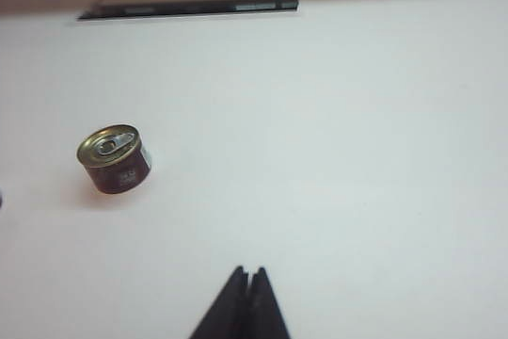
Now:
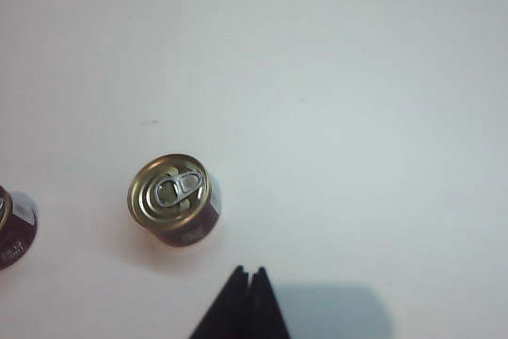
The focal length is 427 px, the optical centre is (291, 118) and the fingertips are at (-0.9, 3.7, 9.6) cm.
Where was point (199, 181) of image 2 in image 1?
[132, 137]
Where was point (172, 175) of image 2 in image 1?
[111, 138]
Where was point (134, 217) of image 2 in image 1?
[81, 161]
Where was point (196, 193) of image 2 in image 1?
[129, 143]
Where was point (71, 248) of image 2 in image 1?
[30, 209]
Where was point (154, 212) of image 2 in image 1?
[98, 157]
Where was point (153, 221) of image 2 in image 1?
[96, 161]
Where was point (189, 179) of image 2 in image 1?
[124, 137]
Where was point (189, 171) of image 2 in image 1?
[125, 133]
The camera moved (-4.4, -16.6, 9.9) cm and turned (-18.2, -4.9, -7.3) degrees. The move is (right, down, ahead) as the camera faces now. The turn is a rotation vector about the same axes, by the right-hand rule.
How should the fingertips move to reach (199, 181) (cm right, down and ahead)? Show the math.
Same point in image 1: (132, 137)
Lens distortion: small
Corrected for the turn = (132, 137) rotated by (18.2, 4.9, 7.3) degrees = (174, -19)
Disparity in y = -19 - 181 = -200 px
Pixels from centre = -19 - 118 = -137 px
Depth = (focal length × move down - pixels from centre × move ahead) / disparity = (427 × (-16.6) - (-137) × 9.9) / (-200) = (-7088.2 - (-1356.3)) / (-200) = -5731.9 / (-200) = 28.7 cm
Right of the camera = (x - centre x) × depth / focal length = (199 - 291) × 28.7 / 427 = -6.2 cm
Down from the camera = (y - centre y) × depth / focal length = (181 - 118) × 28.7 / 427 = 4.2 cm
From the fingertips = (right, down, depth) - fingertips = (-6.2, 4.2, 28.7) - (-0.9, 3.7, 9.6) = (-5.3, 0.5, 19.1) cm
Is that point where the fingertips would close? no
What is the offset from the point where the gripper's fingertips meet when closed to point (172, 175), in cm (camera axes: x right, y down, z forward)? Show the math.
Same point in image 1: (111, 138)
Lens distortion: small
Corrected for the turn = (111, 138) rotated by (18.2, 4.9, 7.3) degrees = (154, -20)
Disparity in y = -20 - 175 = -195 px
Pixels from centre = -20 - 118 = -138 px
Depth = (focal length × move down - pixels from centre × move ahead) / disparity = (427 × (-16.6) - (-138) × 9.9) / (-195) = (-7088.2 - (-1366.2)) / (-195) = -5722 / (-195) = 29.3 cm
Right of the camera = (x - centre x) × depth / focal length = (172 - 291) × 29.3 / 427 = -8.2 cm
Down from the camera = (y - centre y) × depth / focal length = (175 - 118) × 29.3 / 427 = 3.9 cm
From the fingertips = (right, down, depth) - fingertips = (-8.2, 3.9, 29.3) - (-0.9, 3.7, 9.6) = (-7.3, 0.2, 19.7) cm
Is that point where the fingertips would close? no
